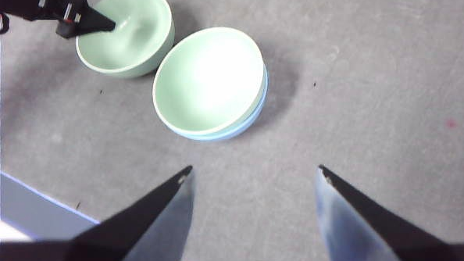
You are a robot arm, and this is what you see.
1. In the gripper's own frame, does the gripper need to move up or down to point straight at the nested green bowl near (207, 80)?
down
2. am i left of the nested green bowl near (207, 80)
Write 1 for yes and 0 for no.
0
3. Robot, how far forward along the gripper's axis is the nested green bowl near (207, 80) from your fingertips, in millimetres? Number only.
319
